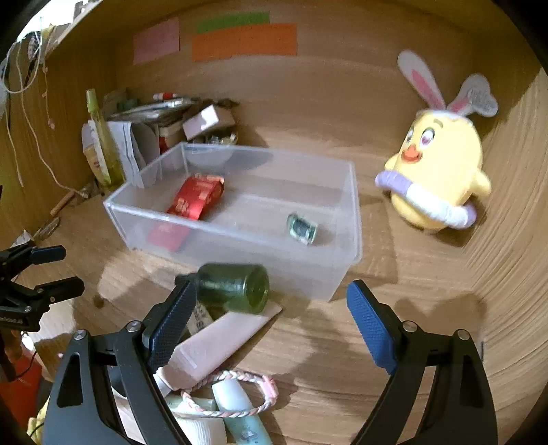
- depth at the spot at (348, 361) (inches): 6
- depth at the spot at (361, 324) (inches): 3
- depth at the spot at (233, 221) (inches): 11
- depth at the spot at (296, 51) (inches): 10
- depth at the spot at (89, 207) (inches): 12
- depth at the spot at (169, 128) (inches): 12
